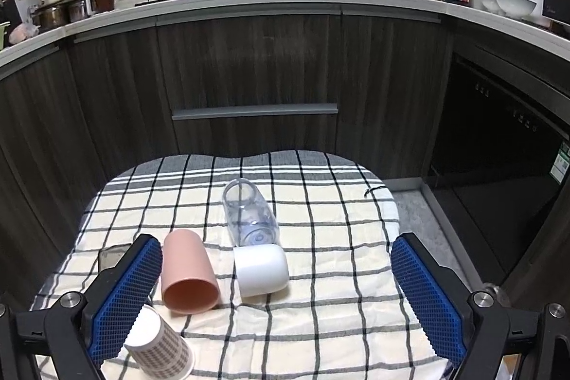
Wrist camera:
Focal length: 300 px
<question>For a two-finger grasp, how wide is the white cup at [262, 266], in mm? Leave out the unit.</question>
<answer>63</answer>
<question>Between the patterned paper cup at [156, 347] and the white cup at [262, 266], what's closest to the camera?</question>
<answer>patterned paper cup</answer>
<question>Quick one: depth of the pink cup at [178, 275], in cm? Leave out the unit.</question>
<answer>32.2</answer>
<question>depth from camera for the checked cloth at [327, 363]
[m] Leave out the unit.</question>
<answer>0.281</answer>
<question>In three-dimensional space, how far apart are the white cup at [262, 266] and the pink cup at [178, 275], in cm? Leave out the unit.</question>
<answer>10.2</answer>
